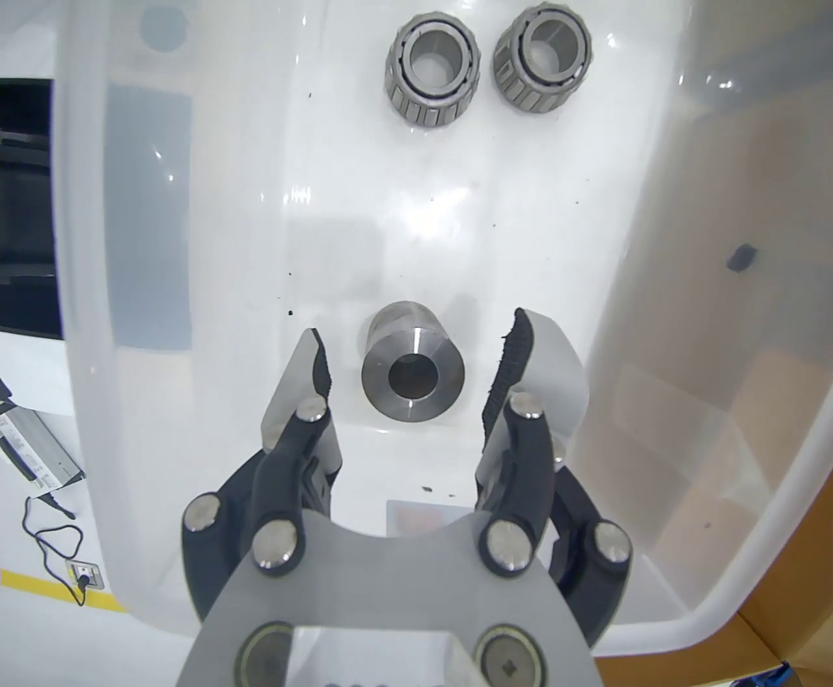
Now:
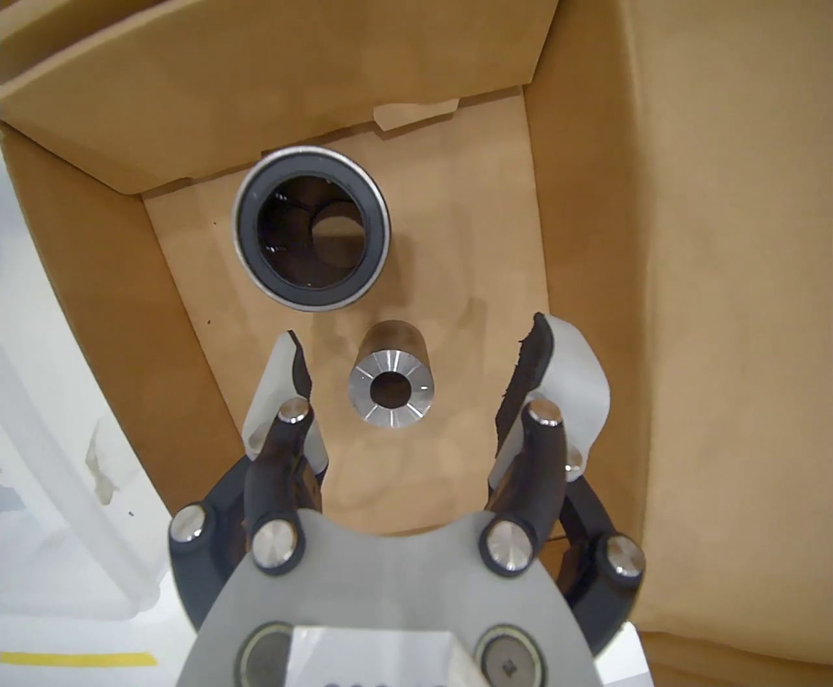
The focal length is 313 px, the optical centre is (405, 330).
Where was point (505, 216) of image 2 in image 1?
out of view
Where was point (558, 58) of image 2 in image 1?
out of view
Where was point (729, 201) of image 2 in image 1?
out of view
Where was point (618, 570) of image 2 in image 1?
on the gripper
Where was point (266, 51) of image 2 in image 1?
out of view
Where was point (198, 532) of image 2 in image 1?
on the gripper
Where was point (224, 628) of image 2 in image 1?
on the gripper
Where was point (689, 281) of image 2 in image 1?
out of view
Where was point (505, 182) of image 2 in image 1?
out of view
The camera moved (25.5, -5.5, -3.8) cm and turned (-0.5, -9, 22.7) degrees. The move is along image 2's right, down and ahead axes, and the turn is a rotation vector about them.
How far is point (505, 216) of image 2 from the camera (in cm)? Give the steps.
In image 1: out of view, so can't triangulate
Estimated depth ≈ 15.9 cm
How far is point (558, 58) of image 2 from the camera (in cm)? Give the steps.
In image 1: out of view, so can't triangulate
Estimated depth ≈ 11.0 cm
